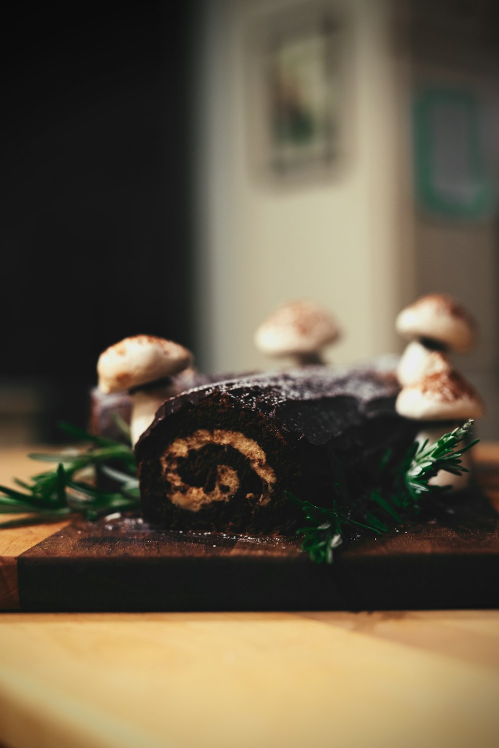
### i need the depth for the meringue mushroom at (441, 408)
Answer in inches.
Somewhere near 24.7 in.

### Determine whether the rosemary sprig at (381, 499) is located at a distance greater than 50 in from the camera. Return a boolean.
false

### Need depth of the yule log cake at (286, 420) from the camera. Answer in inches.
That's 23.0 in.

### At what distance from the camera does pixel (262, 523) appear? Answer in inches.
I'd estimate 22.8 in.

### distance from camera to pixel (59, 603)? Answer in inches.
Roughly 21.3 in from the viewpoint.

### Checking: how far is pixel (183, 471) from my camera right now? Answer in inches.
It's 23.4 in away.

### How far off is pixel (172, 449) from whoever took this picture? Answer in inches.
Around 23.4 in.

